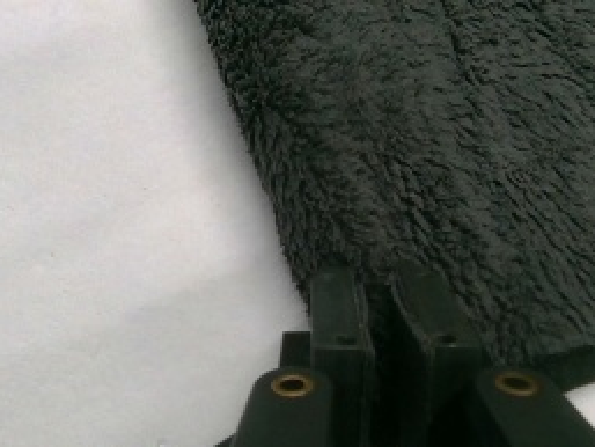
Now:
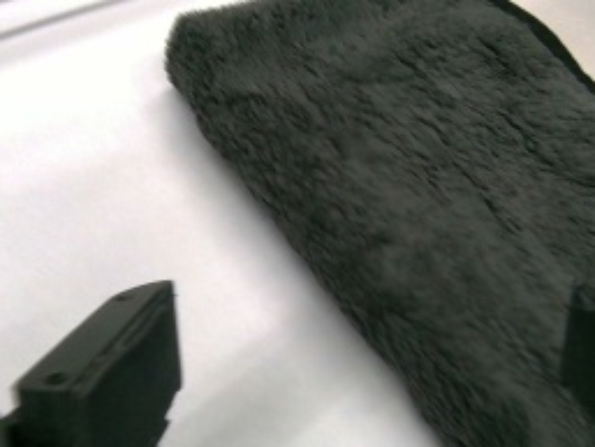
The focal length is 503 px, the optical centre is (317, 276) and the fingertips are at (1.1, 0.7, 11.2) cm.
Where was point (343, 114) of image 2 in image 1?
out of view
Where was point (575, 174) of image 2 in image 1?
[571, 54]
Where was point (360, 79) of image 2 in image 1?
out of view
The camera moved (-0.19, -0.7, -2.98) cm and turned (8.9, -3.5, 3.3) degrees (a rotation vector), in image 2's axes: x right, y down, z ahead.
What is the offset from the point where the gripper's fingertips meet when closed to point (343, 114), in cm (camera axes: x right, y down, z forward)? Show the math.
Same point in image 1: out of view, so can't triangulate
Depth ≈ 16.7 cm
Right of the camera = (x − centre x) × depth ÷ focal length = (343 − 317) × 16.7 ÷ 503 = 0.9 cm
Down from the camera = (y − centre y) × depth ÷ focal length = (114 − 276) × 16.7 ÷ 503 = -5.4 cm
Offset = (right, down, depth) − fingertips = (0.9, -5.4, 16.7) − (1.1, 0.7, 11.2) = (-0.2, -6.1, 5.5) cm
If I closed now, would that point be between the fingertips? no
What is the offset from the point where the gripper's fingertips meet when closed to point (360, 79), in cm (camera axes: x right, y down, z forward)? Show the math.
Same point in image 1: out of view, so can't triangulate
Depth ≈ 17.6 cm
Right of the camera = (x − centre x) × depth ÷ focal length = (360 − 317) × 17.6 ÷ 503 = 1.5 cm
Down from the camera = (y − centre y) × depth ÷ focal length = (79 − 276) × 17.6 ÷ 503 = -6.9 cm
Offset = (right, down, depth) − fingertips = (1.5, -6.9, 17.6) − (1.1, 0.7, 11.2) = (0.4, -7.6, 6.4) cm
If I closed now, would that point be between the fingertips? no
